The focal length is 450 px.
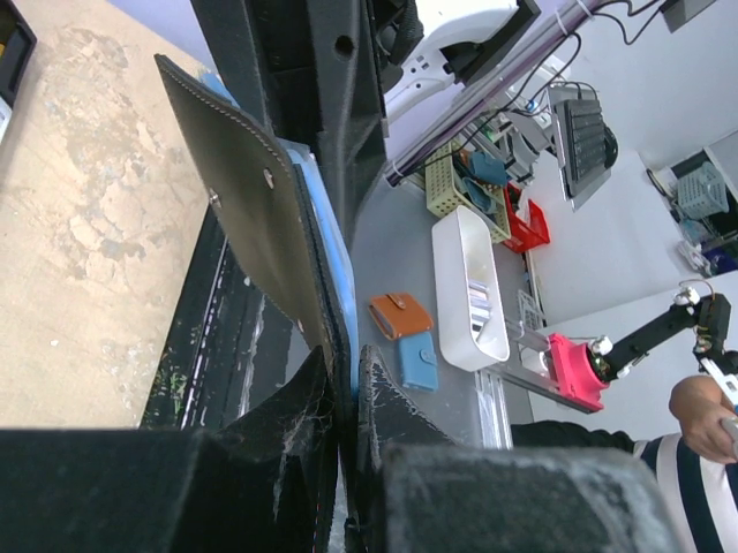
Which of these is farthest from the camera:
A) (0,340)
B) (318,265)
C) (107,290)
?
(107,290)

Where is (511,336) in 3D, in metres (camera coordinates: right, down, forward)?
(0.290, 0.120, 0.951)

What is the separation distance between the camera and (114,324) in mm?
469

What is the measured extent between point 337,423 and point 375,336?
1.960 ft

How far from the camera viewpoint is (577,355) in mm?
1003

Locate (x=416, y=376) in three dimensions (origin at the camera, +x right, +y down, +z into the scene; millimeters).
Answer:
(66, 151, 707)

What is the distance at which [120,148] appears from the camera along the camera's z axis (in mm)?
567

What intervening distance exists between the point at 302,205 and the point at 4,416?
1.362 feet

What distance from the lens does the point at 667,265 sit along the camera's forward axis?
250.1 cm

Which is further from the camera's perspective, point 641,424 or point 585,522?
point 641,424

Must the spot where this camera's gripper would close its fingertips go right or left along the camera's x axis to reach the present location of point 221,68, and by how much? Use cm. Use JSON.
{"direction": "left", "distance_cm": 5.1}

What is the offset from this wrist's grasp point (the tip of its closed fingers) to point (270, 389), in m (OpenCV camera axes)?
(-0.119, 0.109, 0.399)

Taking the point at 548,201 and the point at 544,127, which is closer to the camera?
the point at 544,127

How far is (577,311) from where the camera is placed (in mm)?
2851

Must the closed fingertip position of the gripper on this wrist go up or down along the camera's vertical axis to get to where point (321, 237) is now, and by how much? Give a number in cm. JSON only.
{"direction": "up", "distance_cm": 3.6}

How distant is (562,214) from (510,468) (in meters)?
3.51

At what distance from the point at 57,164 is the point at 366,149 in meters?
0.47

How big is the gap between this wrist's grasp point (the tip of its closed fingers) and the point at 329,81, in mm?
103

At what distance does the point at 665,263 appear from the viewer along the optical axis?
251.0cm

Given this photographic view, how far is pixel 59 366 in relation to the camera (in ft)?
1.37

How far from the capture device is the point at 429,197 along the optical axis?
0.99m

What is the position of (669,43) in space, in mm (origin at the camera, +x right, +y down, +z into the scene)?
(1490, -1201, 2243)

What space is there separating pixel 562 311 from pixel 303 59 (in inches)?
120.25

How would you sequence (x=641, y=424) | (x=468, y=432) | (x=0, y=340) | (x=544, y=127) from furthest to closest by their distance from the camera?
(x=641, y=424)
(x=544, y=127)
(x=468, y=432)
(x=0, y=340)

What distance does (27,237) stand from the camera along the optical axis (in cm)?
44.8

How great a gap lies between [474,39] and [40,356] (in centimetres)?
53.0

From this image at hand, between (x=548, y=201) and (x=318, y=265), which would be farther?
(x=548, y=201)
